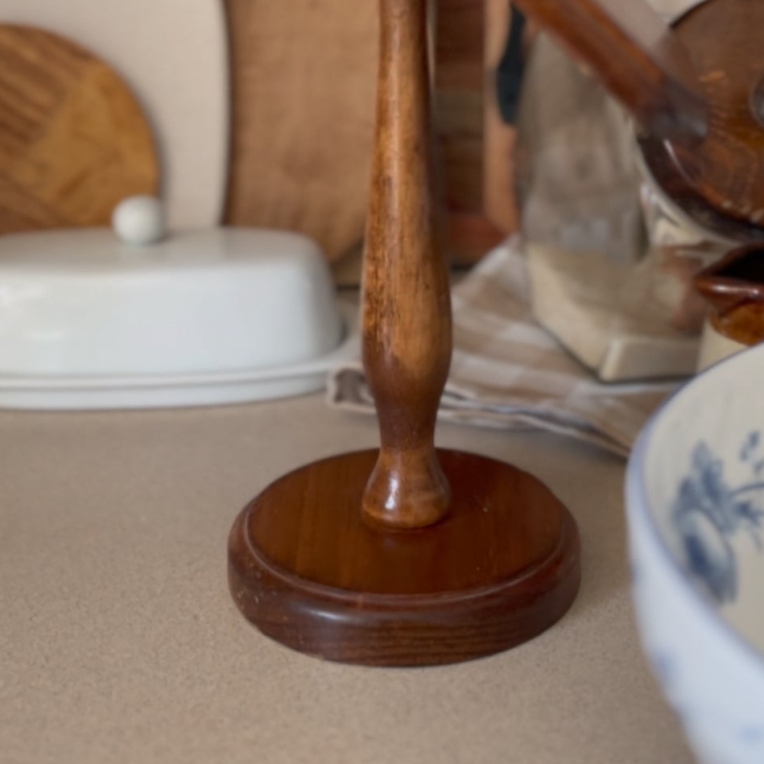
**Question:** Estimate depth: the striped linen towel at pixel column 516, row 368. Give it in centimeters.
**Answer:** Roughly 97.1 centimeters

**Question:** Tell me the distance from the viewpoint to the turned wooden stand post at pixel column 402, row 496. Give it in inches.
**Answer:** Roughly 30.7 inches

